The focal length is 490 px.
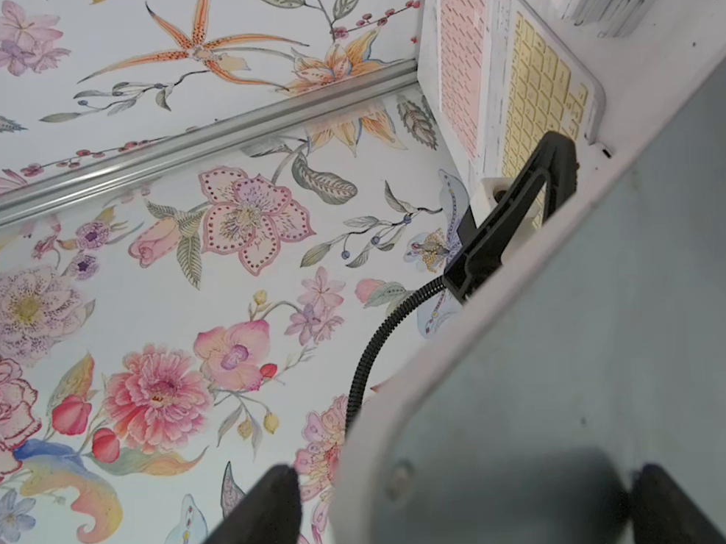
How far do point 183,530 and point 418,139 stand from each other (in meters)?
0.579

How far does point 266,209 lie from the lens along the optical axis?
30.03 inches

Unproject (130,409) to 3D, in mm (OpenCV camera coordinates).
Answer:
(-284, 159, 725)

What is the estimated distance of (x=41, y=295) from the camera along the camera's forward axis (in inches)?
29.67

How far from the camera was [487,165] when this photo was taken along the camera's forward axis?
1.813 ft

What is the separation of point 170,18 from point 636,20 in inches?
19.50

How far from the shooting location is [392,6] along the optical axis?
63.7 centimetres

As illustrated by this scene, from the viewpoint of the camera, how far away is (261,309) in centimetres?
73.8

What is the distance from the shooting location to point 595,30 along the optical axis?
0.283m

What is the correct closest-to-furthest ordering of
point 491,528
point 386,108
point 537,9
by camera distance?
point 491,528, point 537,9, point 386,108

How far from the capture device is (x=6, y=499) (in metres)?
0.715

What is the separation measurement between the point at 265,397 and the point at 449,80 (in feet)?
1.502

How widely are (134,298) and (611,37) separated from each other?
2.219 ft

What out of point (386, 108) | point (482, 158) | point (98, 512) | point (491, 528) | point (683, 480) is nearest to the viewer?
point (491, 528)

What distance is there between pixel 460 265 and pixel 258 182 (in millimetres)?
612

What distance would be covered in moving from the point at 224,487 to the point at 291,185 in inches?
15.13

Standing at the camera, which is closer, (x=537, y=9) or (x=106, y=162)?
(x=537, y=9)

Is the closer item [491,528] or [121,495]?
[491,528]

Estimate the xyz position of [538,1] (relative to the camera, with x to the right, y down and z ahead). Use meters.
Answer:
(0.130, -0.189, 0.334)

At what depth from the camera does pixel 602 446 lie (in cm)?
9.6

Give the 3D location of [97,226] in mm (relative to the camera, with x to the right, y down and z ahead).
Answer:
(-354, -64, 767)

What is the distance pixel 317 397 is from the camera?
71.7 centimetres

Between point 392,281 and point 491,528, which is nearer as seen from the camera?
point 491,528
